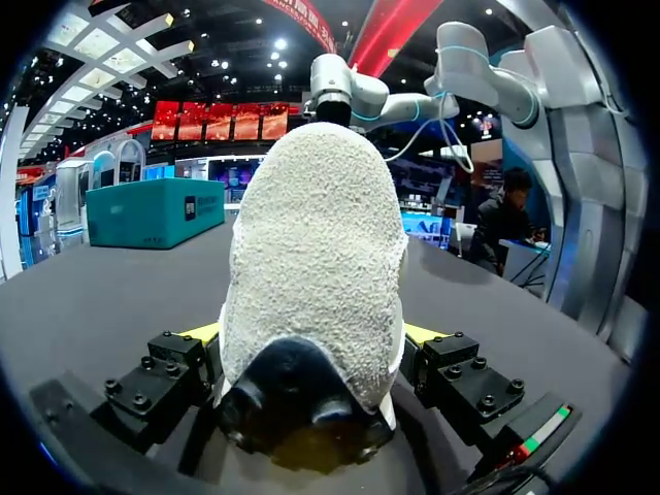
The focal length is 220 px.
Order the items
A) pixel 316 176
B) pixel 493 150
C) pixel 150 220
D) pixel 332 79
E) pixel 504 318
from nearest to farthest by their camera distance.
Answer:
1. pixel 316 176
2. pixel 504 318
3. pixel 150 220
4. pixel 332 79
5. pixel 493 150

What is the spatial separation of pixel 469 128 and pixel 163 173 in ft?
25.978

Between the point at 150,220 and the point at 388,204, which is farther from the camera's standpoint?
the point at 150,220

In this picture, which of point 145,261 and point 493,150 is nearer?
point 145,261

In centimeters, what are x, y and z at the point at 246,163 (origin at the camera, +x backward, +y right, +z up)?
(-542.8, -207.9, 228.7)

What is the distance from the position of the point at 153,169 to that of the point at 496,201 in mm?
7006

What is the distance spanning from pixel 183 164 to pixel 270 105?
2.900m

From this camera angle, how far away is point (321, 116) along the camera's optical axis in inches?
14.53

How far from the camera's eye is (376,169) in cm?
6.1

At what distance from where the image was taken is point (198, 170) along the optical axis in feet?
16.186

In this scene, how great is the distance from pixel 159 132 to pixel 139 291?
677.3 cm

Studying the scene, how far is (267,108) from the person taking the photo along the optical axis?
5.026 metres

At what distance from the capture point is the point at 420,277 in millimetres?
297

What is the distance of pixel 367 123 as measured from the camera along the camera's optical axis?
0.536 metres

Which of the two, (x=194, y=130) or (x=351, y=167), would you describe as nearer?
(x=351, y=167)

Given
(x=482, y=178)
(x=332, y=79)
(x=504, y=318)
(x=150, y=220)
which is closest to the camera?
(x=504, y=318)

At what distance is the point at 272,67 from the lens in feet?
12.774

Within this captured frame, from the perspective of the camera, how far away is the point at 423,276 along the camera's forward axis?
11.85 inches

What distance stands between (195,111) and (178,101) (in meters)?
0.719

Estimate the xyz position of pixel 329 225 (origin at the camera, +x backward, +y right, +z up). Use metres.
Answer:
(-0.058, 0.002, 0.006)

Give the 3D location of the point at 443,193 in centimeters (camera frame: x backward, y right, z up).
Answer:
(-216.4, 137.7, 61.0)

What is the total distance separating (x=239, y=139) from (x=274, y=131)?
38.49 inches

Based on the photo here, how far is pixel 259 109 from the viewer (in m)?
4.973
